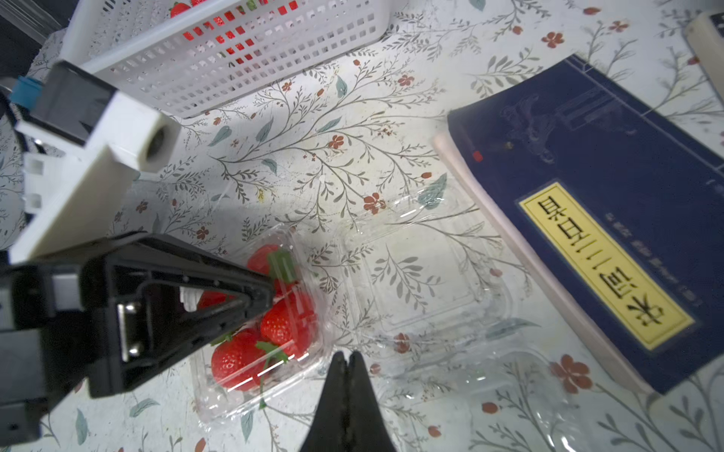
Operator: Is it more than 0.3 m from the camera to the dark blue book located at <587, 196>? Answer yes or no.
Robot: No
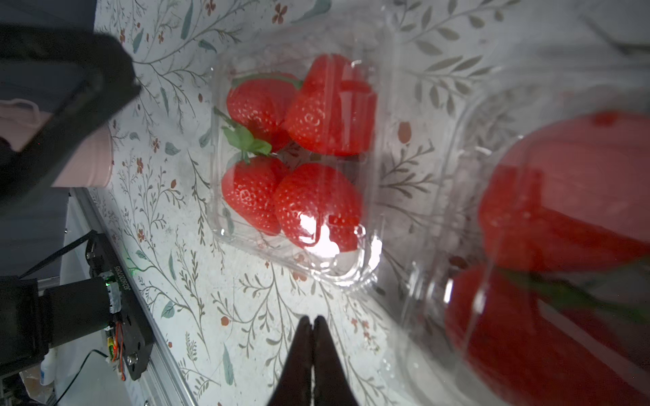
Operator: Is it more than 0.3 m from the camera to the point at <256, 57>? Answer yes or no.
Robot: No
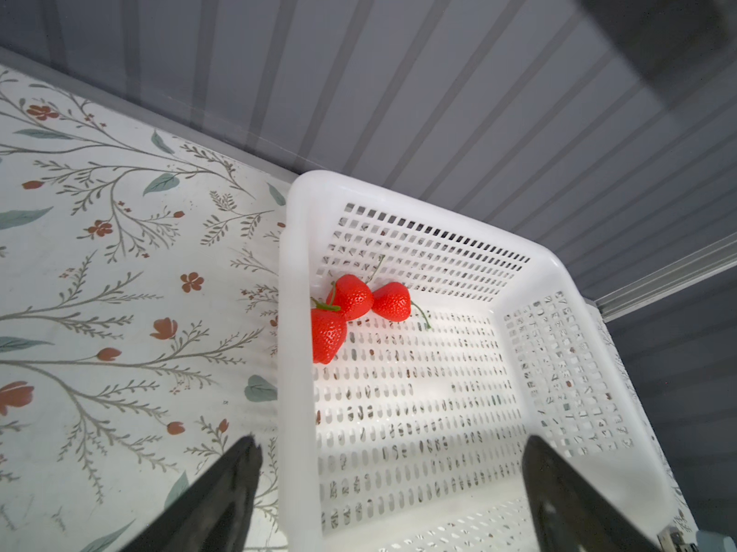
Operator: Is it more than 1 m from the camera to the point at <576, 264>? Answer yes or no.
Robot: No
